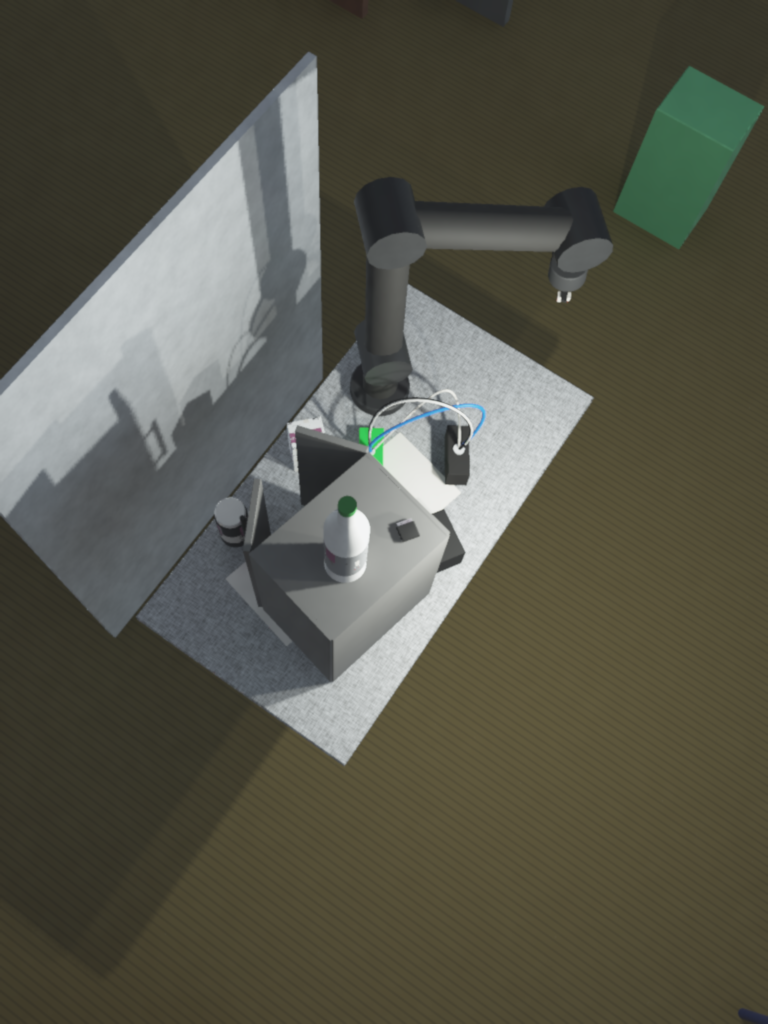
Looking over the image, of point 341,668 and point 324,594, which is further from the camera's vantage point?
point 341,668

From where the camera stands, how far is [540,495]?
126.61 inches

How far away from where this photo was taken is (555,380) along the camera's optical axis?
242.0 cm

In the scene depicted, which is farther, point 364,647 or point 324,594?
point 364,647

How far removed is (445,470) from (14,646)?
1.494m

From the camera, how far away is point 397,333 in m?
2.074

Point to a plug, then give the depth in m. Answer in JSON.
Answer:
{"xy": [407, 530], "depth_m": 1.827}

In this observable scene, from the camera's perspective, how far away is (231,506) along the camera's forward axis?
6.946ft

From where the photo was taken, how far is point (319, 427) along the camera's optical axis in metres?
2.211

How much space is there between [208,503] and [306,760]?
0.821 m

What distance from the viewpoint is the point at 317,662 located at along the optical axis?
2.087m

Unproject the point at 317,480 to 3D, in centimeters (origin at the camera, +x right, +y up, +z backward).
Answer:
(-14.0, 6.6, -210.0)

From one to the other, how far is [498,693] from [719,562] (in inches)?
32.98

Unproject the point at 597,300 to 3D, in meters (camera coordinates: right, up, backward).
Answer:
(0.745, 0.738, -3.478)

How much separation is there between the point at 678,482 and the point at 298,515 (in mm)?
1810

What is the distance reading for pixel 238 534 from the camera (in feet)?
7.064

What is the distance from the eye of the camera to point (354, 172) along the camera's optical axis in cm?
361.3

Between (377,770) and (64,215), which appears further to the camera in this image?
(64,215)
